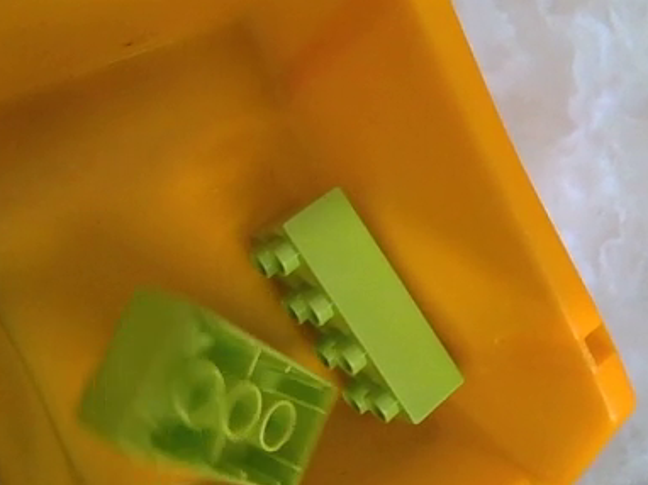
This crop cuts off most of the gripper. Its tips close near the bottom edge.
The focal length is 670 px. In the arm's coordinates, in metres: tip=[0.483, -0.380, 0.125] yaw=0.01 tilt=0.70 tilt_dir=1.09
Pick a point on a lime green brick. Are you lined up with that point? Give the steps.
Lime green brick: pixel (190, 392)
Going straight down, the gripper lands at: (219, 420)
Gap right in the image ≈ -0.007 m
Gap up in the image ≈ 0.006 m
Image right, in the arm's axes = (cos(yaw), sin(yaw)) = (cos(0.01), sin(0.01)) = (1.000, 0.010)
Image up, in the arm's axes = (-sin(yaw), cos(yaw)) = (-0.010, 1.000)
Move = gap right · image right + gap up · image up = -0.007 · (1.000, 0.010) + 0.006 · (-0.010, 1.000) = (-0.007, 0.006) m
Goal = tip + move = (0.483, -0.380) + (-0.007, 0.006) = (0.476, -0.374) m
Distance to move = √((-0.007)² + 0.006²) = 0.009 m
Lined up (within 0.02 m)? 0.009 < 0.02, so yes
